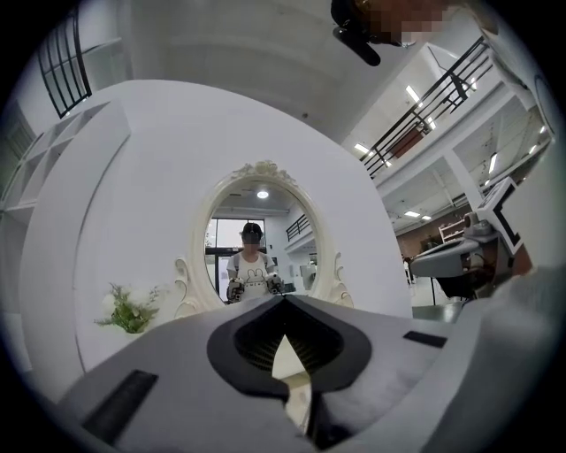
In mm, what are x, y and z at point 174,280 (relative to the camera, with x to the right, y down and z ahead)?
(-333, 163, 321)

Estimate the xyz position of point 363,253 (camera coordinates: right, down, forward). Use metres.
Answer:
(0.424, 0.145, 0.649)

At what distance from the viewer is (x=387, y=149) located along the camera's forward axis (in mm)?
2555

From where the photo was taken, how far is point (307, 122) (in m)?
4.079

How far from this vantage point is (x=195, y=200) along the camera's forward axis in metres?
0.442

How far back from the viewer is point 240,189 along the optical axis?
55.0cm

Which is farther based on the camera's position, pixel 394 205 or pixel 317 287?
pixel 394 205

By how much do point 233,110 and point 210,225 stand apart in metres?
0.938

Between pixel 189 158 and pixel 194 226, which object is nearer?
pixel 194 226

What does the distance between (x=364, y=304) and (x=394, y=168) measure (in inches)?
121.87

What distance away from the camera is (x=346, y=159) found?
1.077m

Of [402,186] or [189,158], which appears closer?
[189,158]

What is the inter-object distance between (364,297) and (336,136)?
5720 millimetres

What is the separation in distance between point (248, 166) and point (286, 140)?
1.507 feet

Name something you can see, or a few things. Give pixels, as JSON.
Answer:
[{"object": "mirror", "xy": [259, 233]}]

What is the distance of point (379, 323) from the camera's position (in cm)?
4.8

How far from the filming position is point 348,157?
1114 millimetres

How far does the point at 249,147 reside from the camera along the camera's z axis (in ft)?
2.139
